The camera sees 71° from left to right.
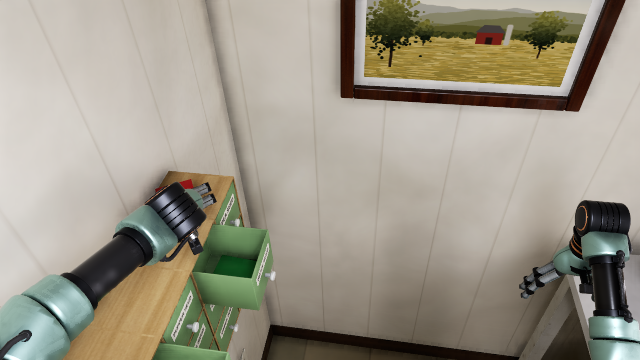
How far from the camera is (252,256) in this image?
3.061 ft

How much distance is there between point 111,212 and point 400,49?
0.746 metres

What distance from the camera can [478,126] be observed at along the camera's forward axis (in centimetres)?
123.2

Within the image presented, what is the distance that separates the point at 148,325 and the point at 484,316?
1484 mm

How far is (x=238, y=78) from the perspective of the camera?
1.252m

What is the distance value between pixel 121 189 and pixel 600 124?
1.155 m

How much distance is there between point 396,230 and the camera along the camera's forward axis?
156.4 cm

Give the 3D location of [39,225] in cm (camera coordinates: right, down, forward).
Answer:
(-39.5, 6.4, 63.6)

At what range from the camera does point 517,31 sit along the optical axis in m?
1.031

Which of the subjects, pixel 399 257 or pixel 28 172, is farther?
pixel 399 257

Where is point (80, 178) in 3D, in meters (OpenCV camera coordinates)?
(-0.379, -0.002, 0.713)

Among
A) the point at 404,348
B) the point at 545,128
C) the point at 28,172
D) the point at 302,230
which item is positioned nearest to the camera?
the point at 28,172

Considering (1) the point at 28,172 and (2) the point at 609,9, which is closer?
(1) the point at 28,172

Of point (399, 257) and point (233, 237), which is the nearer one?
point (233, 237)

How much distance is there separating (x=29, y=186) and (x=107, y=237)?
20.8 cm

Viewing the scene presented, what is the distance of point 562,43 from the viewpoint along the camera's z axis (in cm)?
103.3

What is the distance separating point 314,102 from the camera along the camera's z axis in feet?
4.151

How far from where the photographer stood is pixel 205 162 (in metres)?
1.204

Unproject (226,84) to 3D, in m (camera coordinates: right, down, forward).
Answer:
(-0.263, -0.269, 1.272)

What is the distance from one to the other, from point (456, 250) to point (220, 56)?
3.330 feet

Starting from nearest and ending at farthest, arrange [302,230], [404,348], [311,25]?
[311,25]
[302,230]
[404,348]

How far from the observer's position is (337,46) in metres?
1.141

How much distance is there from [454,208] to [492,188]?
0.138 metres
